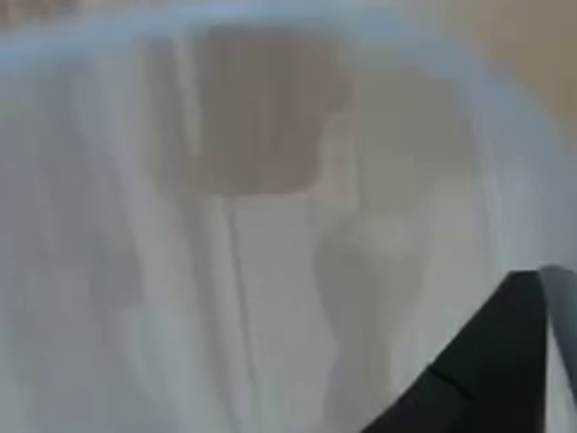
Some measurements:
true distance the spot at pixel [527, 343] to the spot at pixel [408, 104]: 65 millimeters.
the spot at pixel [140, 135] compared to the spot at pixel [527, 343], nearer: The spot at pixel [527, 343].
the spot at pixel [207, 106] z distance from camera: 142 millimeters.
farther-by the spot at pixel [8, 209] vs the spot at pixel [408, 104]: 25 millimeters.
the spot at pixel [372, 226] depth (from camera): 145 millimeters.
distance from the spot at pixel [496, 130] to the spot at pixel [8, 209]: 91 millimeters.
